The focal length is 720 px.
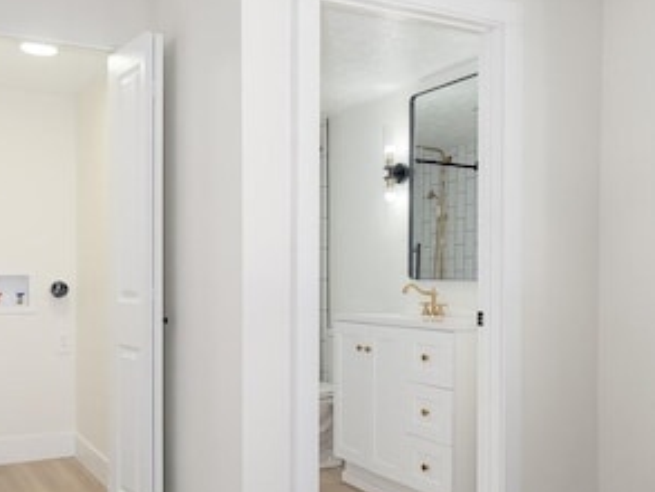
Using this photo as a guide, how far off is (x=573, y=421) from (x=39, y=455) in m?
3.00

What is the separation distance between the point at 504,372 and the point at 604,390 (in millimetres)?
601

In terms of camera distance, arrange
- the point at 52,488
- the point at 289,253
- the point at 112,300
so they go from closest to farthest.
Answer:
the point at 289,253
the point at 112,300
the point at 52,488

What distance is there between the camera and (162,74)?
2.81 meters

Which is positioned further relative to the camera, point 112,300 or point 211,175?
point 112,300

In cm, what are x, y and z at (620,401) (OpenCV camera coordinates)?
(121, 66, 321)

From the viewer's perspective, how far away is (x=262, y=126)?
2.37 meters

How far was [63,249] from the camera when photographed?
4380mm

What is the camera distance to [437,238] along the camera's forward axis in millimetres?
4260

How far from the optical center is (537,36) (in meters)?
3.14

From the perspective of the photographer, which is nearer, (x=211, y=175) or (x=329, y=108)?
(x=211, y=175)

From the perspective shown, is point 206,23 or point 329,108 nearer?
point 206,23

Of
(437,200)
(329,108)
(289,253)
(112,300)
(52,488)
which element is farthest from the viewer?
(329,108)

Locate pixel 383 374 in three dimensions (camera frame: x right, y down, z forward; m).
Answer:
(0.26, 0.65, 3.65)

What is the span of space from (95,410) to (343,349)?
1.46 m

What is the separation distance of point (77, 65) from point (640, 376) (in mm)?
3136

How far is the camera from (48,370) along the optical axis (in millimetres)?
4259

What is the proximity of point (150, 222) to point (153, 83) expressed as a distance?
0.53m

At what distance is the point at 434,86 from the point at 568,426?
6.86ft

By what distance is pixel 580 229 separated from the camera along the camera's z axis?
3249mm

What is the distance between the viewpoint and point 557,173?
10.5ft

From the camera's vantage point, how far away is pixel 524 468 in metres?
3.01

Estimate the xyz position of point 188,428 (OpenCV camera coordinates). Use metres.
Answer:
(-0.53, 0.70, 2.67)
